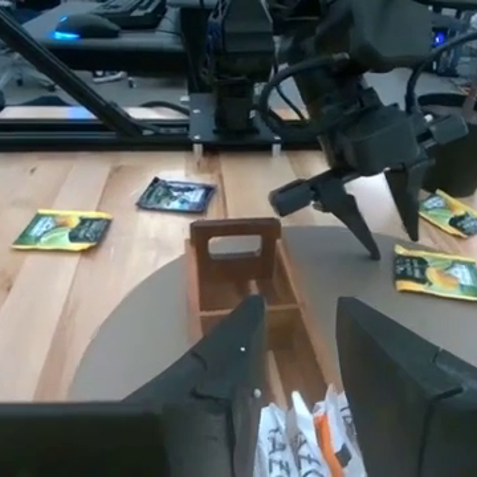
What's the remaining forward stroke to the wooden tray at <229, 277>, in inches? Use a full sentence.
Projected onto the approach axis, the distance from the fingertips to the wooden tray at <229, 277> comes to 8.8 inches.
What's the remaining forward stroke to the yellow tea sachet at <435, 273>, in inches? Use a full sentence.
Projected onto the approach axis, the distance from the fingertips to the yellow tea sachet at <435, 273> comes to 10.3 inches.
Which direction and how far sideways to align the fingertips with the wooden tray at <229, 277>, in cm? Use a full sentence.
Lining my fingers up with the wooden tray at <229, 277> takes a sideways move of 4.0 centimeters to the left.
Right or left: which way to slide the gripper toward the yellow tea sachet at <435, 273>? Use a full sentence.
To bring the tool in line with the yellow tea sachet at <435, 273>, nudge it right.
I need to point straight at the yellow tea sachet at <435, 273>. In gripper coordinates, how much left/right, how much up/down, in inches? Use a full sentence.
The alignment correction needed for the yellow tea sachet at <435, 273> in gripper coordinates is 5.6 inches to the right and 4.3 inches down.
